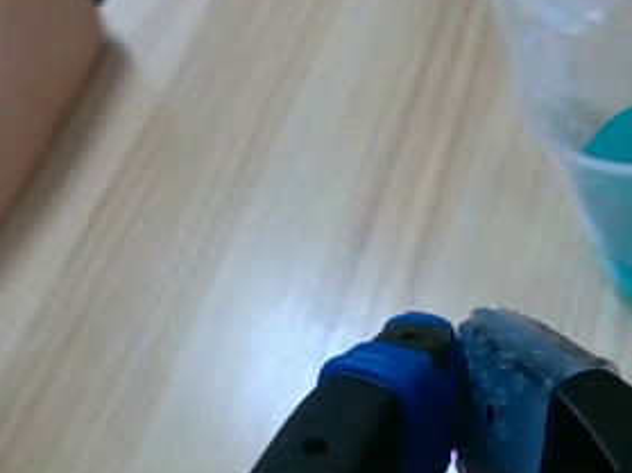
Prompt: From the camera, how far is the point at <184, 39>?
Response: 0.480 metres

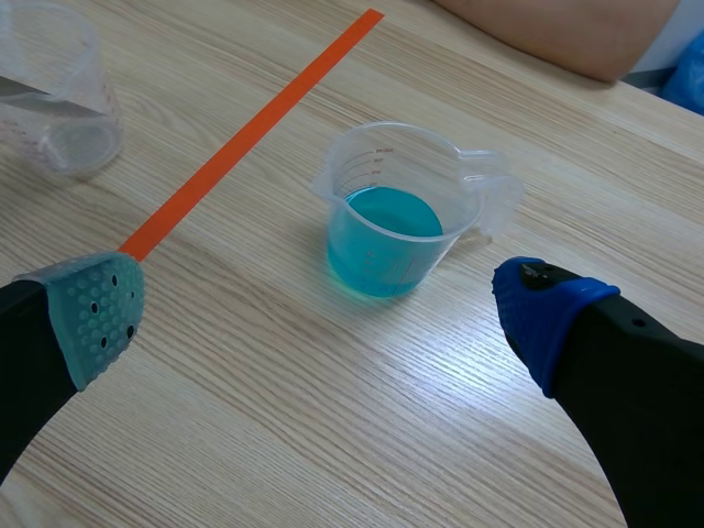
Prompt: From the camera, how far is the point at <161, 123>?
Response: 0.363 metres

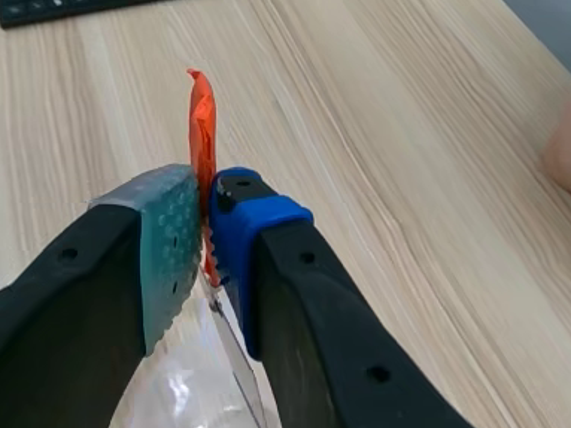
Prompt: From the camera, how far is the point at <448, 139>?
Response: 0.470 metres

